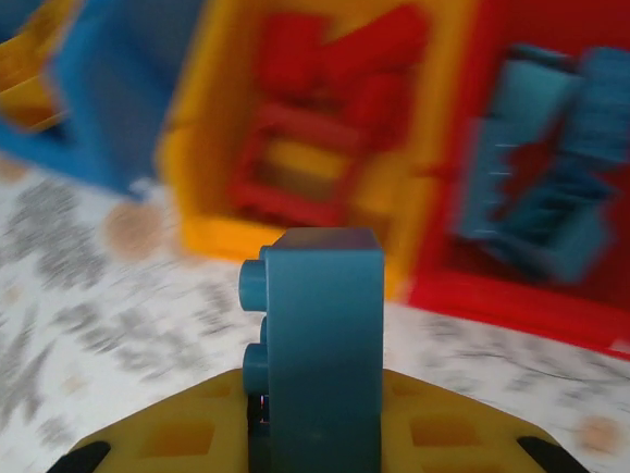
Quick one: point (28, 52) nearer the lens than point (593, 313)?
No.
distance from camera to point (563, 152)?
234 millimetres.
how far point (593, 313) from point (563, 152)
91 millimetres.
